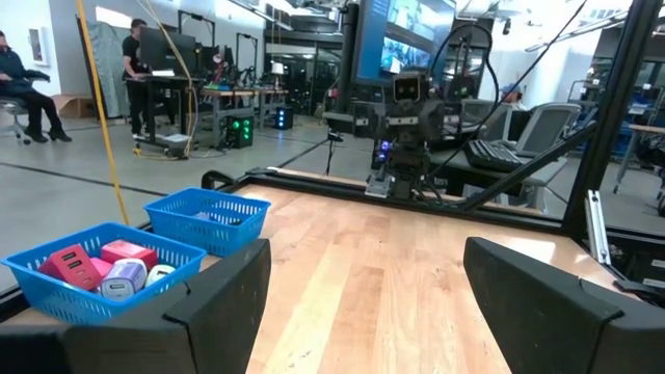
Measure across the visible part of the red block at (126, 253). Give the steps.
True size ≈ 5.9 cm
Opposite edges: (102, 249), (157, 259)
Apparent size = sqrt((157 - 102)^2 + (259 - 249)^2) = 56 px
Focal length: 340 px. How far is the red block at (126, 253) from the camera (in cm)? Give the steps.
Depth = focal length * true size / apparent size = 340 * 5.9 / 56 = 35.8 cm
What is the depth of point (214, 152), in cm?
406.1
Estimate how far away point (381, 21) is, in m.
1.138
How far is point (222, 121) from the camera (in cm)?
418.7
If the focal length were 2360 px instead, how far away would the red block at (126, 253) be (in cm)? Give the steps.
Depth = focal length * true size / apparent size = 2360 * 5.9 / 56 = 248.6 cm
